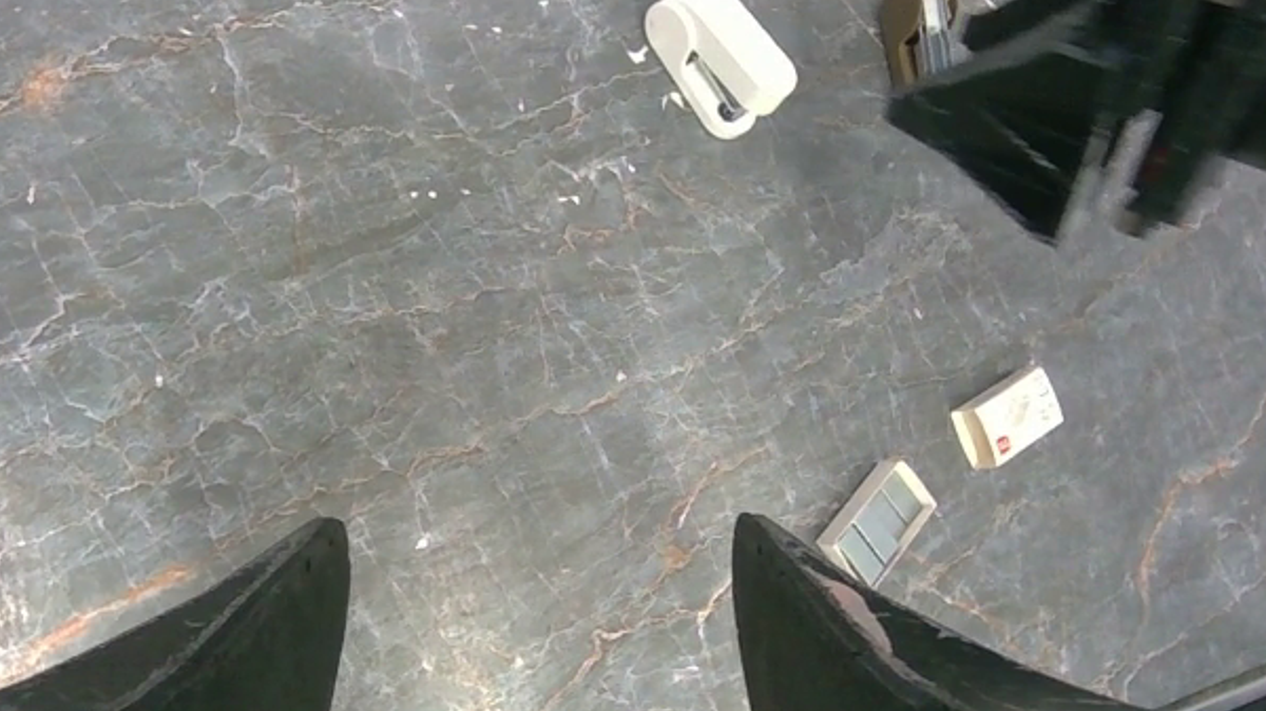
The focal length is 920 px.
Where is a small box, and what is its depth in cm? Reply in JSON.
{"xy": [1009, 416], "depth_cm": 43.7}
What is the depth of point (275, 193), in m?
0.33
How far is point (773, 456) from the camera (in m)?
0.40
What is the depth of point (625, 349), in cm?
37.5
